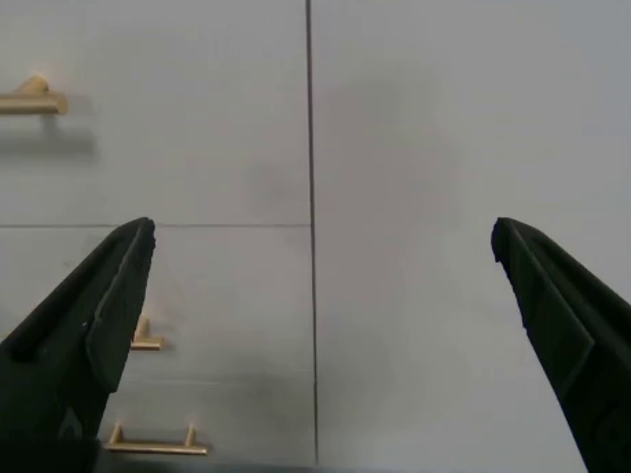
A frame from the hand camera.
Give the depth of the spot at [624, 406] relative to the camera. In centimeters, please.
7.9 cm
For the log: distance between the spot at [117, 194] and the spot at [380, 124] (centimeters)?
19.3 cm
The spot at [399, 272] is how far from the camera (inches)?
15.4 in
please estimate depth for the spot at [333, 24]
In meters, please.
0.248 m
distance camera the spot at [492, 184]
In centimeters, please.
33.1 cm
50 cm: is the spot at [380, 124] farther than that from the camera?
no
